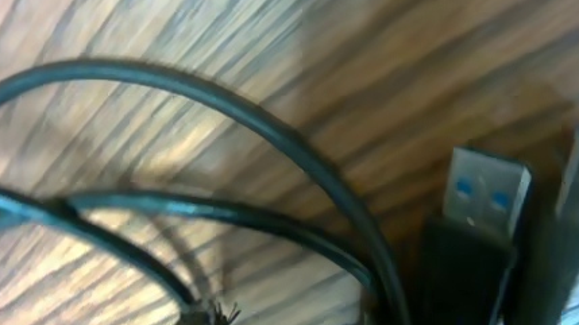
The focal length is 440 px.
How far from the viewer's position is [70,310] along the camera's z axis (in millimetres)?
124

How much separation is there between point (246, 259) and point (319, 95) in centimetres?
4.3

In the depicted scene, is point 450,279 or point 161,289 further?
point 161,289

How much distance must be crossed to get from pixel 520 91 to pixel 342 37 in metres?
0.031

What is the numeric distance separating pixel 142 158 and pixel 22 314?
0.241ft

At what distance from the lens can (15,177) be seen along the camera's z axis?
111 mm

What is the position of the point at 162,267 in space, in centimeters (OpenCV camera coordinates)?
(-3.1, 2.6, 10.8)

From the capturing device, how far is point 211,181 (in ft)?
0.314

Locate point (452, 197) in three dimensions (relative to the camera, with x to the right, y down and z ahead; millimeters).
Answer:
(29, 6, 77)

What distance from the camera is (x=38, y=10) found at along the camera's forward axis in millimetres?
92

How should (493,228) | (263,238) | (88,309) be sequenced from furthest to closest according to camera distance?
(88,309) > (263,238) > (493,228)

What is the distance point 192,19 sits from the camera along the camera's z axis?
0.083 m

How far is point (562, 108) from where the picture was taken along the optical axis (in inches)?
2.82

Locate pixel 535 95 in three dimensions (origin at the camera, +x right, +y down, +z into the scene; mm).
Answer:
(41, -11, 72)

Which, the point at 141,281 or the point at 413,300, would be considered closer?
the point at 413,300

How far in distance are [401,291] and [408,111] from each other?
1.46 inches

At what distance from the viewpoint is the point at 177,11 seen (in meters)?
0.084

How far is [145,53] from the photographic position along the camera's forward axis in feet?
0.291

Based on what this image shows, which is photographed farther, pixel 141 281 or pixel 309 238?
pixel 141 281

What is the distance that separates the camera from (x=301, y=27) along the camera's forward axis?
0.257 ft

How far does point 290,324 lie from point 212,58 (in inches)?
2.51

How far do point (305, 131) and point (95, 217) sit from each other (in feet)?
0.195

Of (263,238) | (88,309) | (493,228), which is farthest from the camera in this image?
(88,309)
